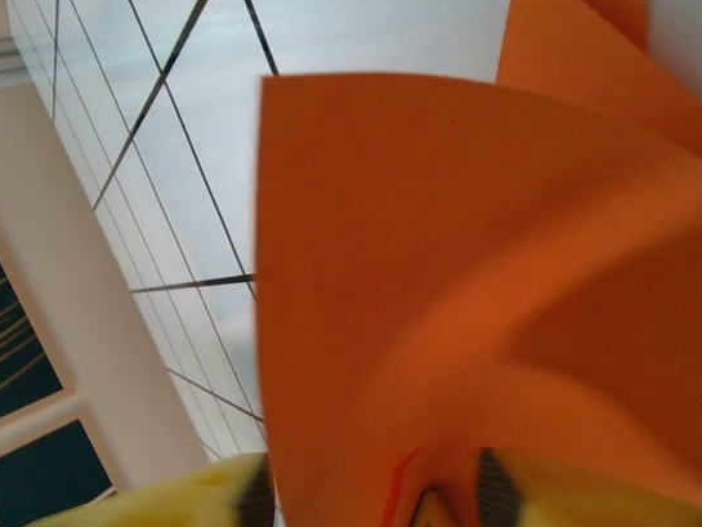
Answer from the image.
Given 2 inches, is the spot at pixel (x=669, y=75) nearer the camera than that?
no

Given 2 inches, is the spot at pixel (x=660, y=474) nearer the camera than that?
no

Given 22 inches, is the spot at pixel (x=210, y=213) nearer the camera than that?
yes

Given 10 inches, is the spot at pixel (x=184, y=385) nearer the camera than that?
no

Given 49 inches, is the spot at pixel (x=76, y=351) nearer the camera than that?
yes

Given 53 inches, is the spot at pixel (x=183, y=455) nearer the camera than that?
yes

